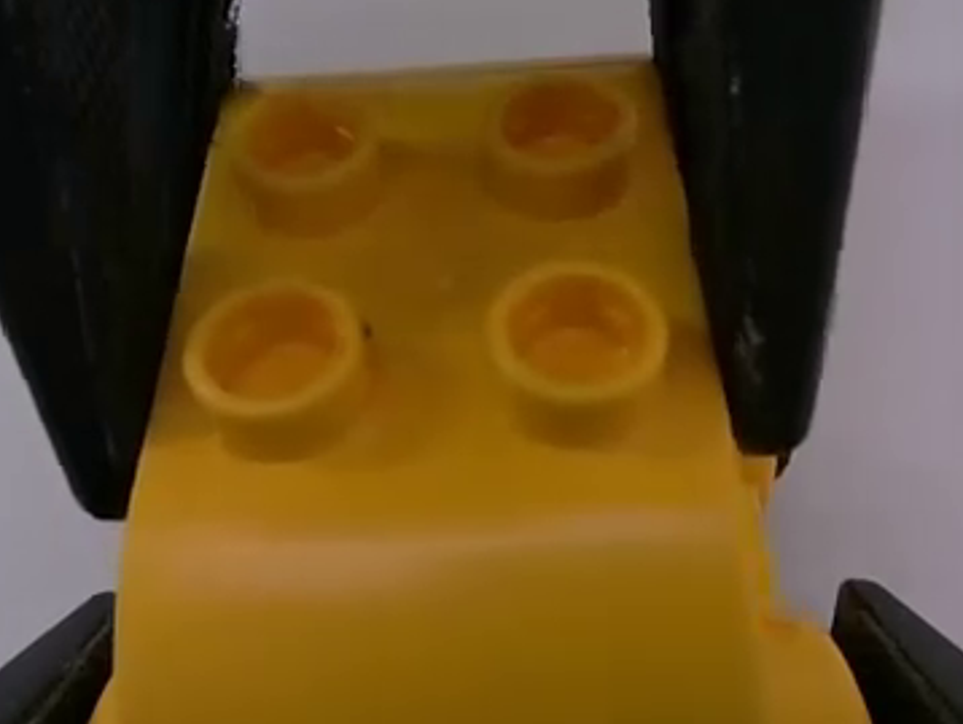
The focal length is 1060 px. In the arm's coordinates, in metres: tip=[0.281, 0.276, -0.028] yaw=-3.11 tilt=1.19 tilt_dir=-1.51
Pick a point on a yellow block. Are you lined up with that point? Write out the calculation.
Yellow block: at (439, 682)
Spot straight below the gripper: (489, 649)
Error right in the image ≈ 0.000 m
Error up in the image ≈ -0.015 m
Image right, in the arm's axes = (cos(yaw), sin(yaw)) = (cos(-3.11), sin(-3.11)) = (-1.000, -0.032)
Image up, in the arm's axes = (-sin(yaw), cos(yaw)) = (0.032, -1.000)
Move = error right * image right + error up * image up = 0.000 * (-1.000, -0.032) + (-0.015) * (0.032, -1.000) = (0.000, 0.015) m
Target = tip + move = (0.281, 0.276) + (0.000, 0.015) = (0.281, 0.291) m
Distance to move = sqrt(0.000^2 + 0.015^2) = 0.015 m
Lined up (within 0.02 m)? 0.015 < 0.02, so yes
